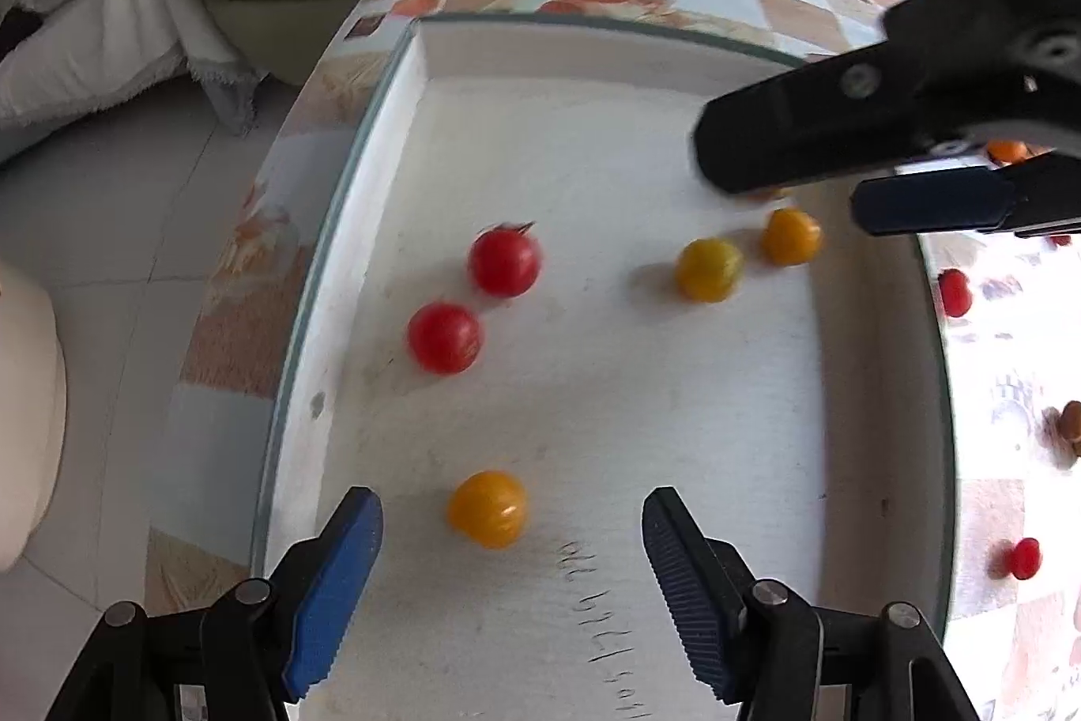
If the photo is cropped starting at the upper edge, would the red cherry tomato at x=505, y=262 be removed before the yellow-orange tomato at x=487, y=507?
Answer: yes
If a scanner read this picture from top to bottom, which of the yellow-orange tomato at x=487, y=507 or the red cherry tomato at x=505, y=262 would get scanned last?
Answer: the yellow-orange tomato
